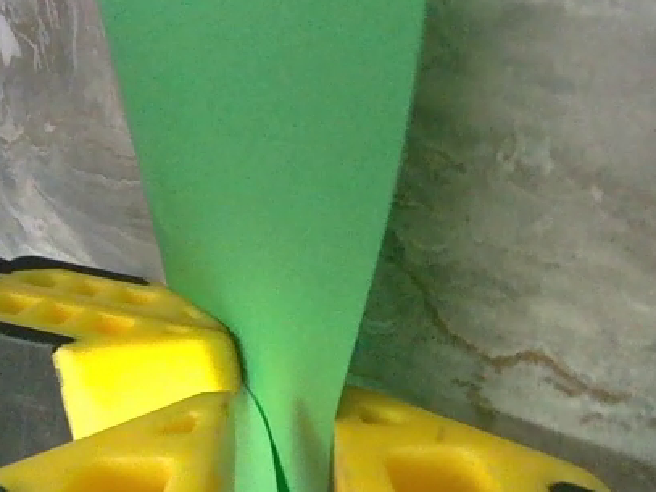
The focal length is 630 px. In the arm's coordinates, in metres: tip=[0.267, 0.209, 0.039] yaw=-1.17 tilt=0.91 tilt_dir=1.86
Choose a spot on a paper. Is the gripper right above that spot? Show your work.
Paper: pixel (269, 115)
Going straight down, the gripper lands at: (389, 355)
Error right in the image ≈ -0.017 m
Error up in the image ≈ 0.041 m
Image right, in the arm's axes = (cos(yaw), sin(yaw)) = (cos(-1.17), sin(-1.17)) = (0.390, -0.921)
Image up, in the arm's axes = (-sin(yaw), cos(yaw)) = (0.921, 0.390)
Move = error right × image right + error up × image up = -0.017 × (0.390, -0.921) + 0.041 × (0.921, 0.390) = (0.031, 0.032) m
New position = tip + move = (0.267, 0.209) + (0.031, 0.032) = (0.298, 0.241) m
Length of the move = √(0.031² + 0.032²) = 0.045 m
Lined up (within 0.02 m)? 0.045 ≥ 0.02, so no
